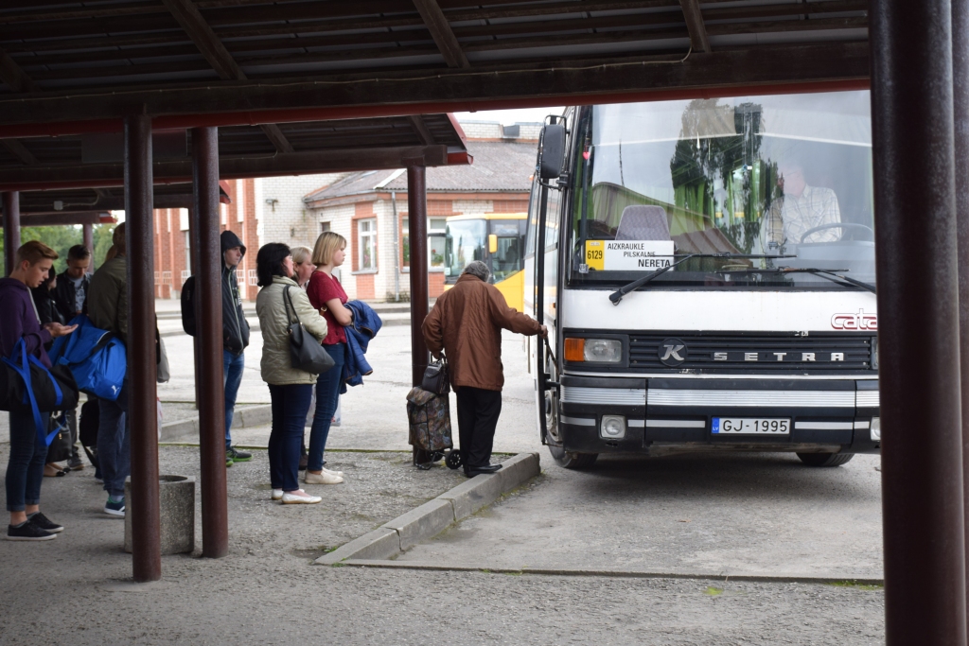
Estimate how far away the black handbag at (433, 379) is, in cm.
814.8
